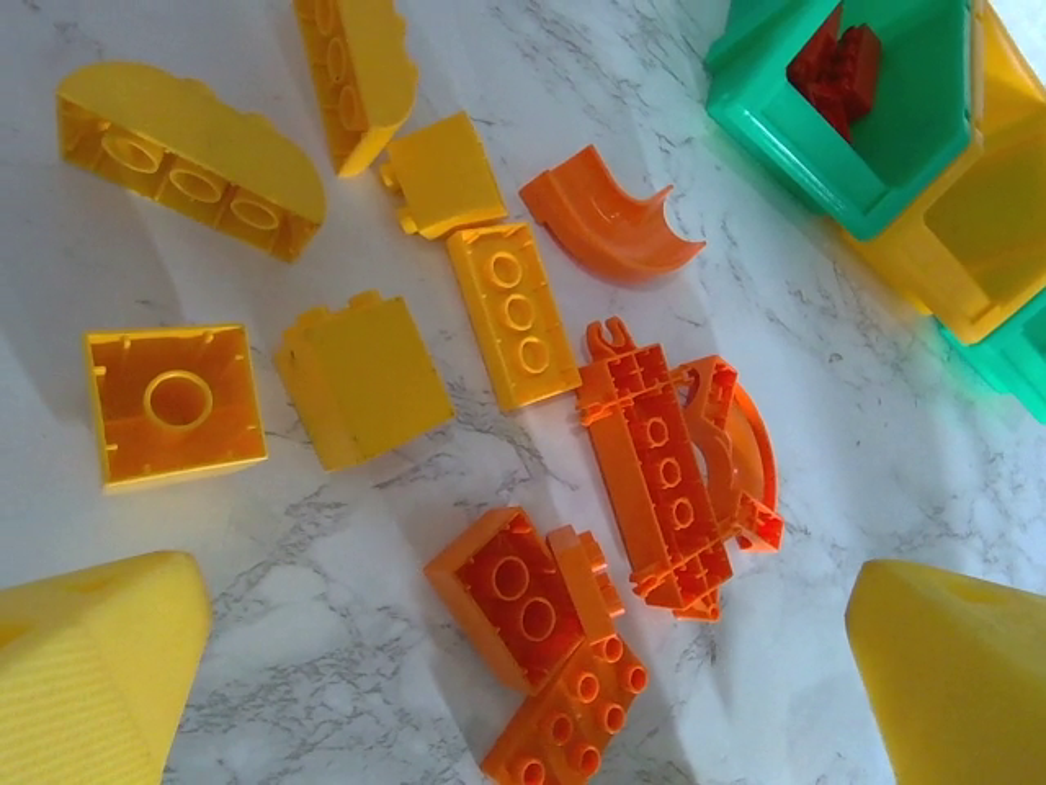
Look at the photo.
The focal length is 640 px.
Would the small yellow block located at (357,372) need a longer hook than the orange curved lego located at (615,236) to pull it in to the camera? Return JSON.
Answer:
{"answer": "no"}
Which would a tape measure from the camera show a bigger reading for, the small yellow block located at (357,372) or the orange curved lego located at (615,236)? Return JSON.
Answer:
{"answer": "the orange curved lego"}
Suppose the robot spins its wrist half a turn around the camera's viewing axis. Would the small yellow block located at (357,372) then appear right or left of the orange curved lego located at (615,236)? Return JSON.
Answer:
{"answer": "right"}
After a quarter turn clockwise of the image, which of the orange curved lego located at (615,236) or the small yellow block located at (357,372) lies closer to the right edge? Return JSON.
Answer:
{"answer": "the orange curved lego"}
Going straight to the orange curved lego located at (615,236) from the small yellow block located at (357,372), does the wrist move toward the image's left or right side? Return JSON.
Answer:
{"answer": "right"}
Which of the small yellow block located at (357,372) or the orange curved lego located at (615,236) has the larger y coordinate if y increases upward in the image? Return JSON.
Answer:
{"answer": "the orange curved lego"}
